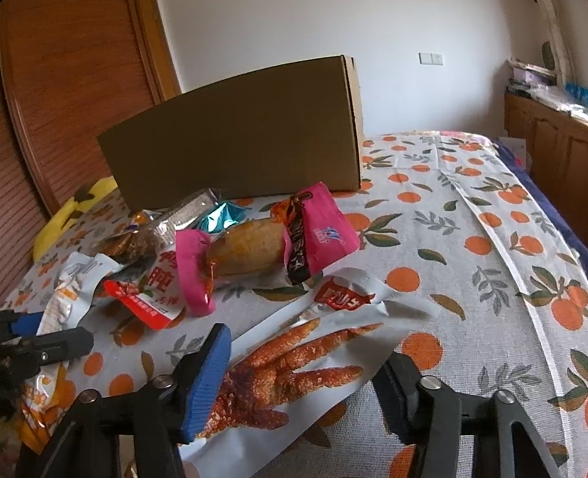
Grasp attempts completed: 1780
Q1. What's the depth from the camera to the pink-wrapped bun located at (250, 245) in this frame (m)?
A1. Around 0.156 m.

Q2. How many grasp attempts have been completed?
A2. 1780 grasp attempts have been completed.

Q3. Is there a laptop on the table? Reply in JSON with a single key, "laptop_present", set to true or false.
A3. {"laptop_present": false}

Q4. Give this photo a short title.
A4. Snack packets on a patterned tablecloth

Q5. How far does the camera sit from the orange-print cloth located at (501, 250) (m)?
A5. Around 0.147 m.

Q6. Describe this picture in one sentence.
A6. Several packaged snacks lie on a tablecloth printed with orange fruit and leaves, with a large cardboard box behind them and black gripper parts along the near edge.

